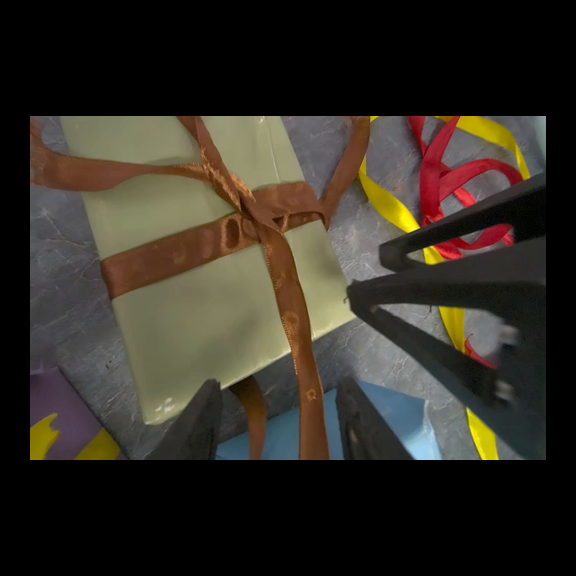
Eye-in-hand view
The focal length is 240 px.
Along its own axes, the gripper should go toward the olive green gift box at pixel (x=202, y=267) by 40 millimetres left and 21 millimetres up.
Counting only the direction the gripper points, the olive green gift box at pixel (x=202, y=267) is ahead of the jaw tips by 57 millimetres.
